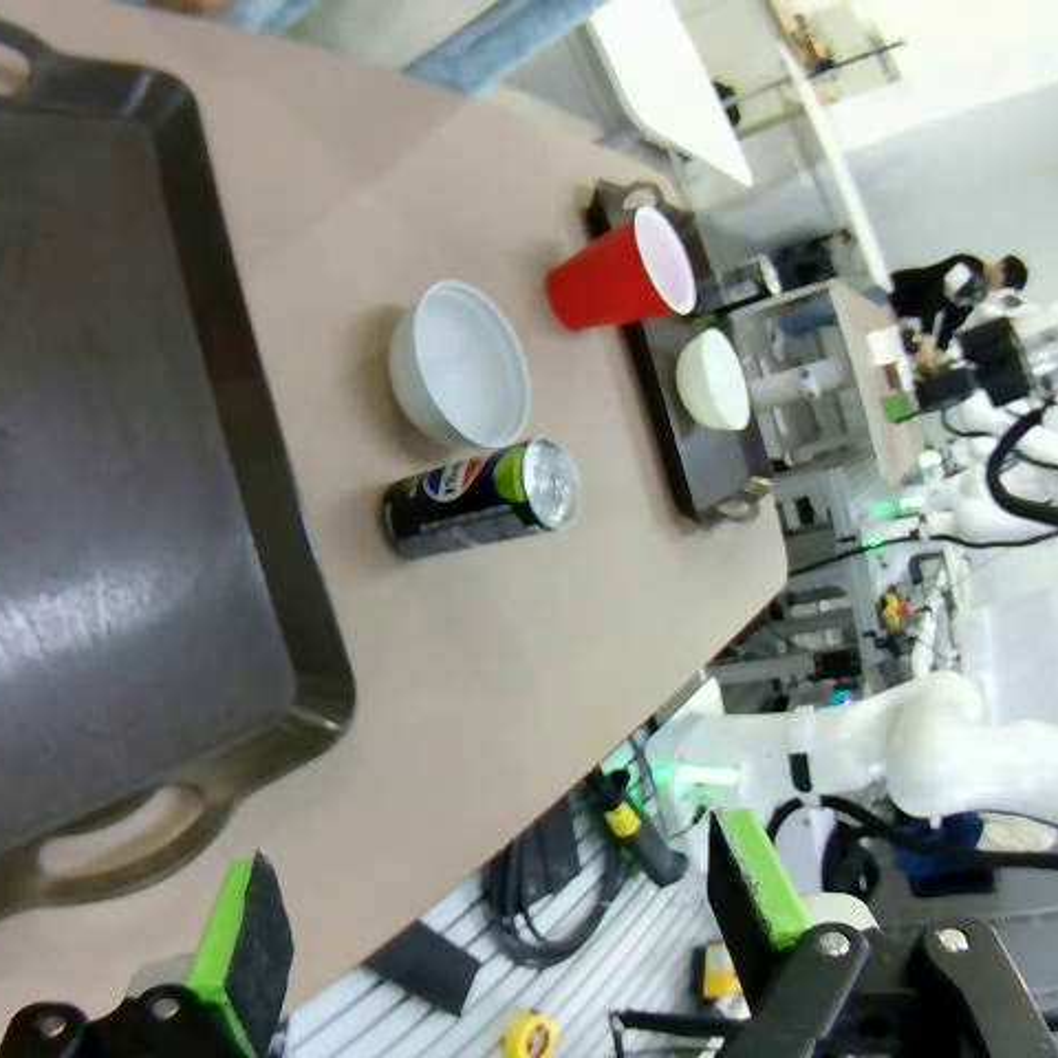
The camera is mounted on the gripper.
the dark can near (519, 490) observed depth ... 43.9 cm
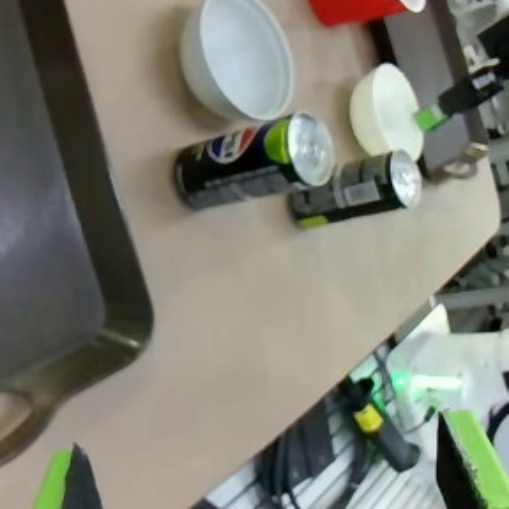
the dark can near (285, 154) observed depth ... 43.7 cm
